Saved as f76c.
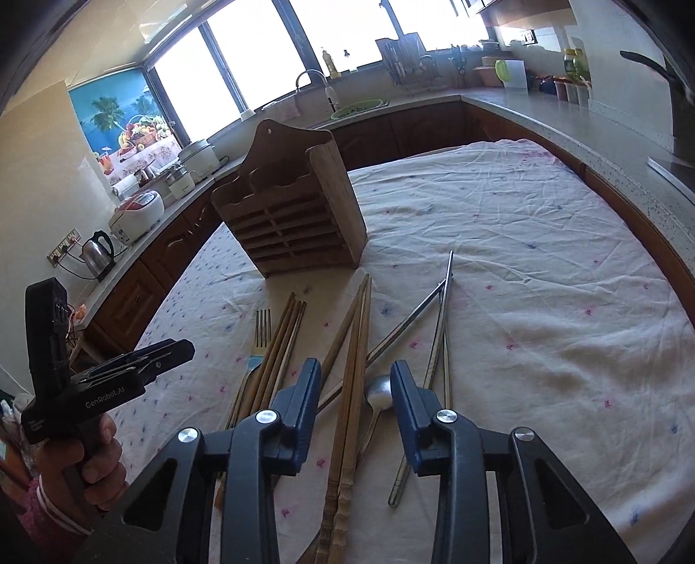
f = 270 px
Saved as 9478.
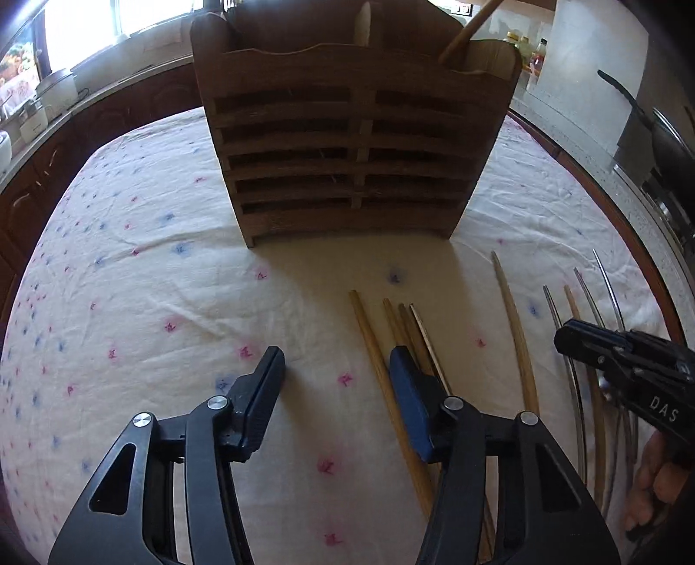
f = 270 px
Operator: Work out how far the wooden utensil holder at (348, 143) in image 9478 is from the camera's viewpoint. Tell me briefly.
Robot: Maybe 11.4 centimetres.
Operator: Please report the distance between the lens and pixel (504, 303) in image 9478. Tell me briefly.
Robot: 14.7 centimetres.
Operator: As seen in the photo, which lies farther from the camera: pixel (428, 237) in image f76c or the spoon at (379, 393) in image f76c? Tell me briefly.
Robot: Pixel (428, 237) in image f76c lies farther out.
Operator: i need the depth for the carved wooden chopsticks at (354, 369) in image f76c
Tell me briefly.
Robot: About 19.0 centimetres from the camera.
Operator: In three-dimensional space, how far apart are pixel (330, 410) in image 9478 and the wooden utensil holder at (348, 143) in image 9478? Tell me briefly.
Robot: Around 12.3 centimetres.
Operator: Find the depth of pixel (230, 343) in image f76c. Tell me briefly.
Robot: 28.2 centimetres from the camera.
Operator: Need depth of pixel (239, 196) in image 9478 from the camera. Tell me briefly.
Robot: 13.2 centimetres, roughly.
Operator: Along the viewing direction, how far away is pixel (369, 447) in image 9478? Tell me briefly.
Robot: 10.3 centimetres, roughly.
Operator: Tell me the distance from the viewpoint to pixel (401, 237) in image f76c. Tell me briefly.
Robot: About 31.0 centimetres from the camera.
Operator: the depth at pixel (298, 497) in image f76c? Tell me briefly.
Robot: The depth is 14.4 centimetres.
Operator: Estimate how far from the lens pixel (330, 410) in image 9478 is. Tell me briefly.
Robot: Its depth is about 11.2 centimetres.
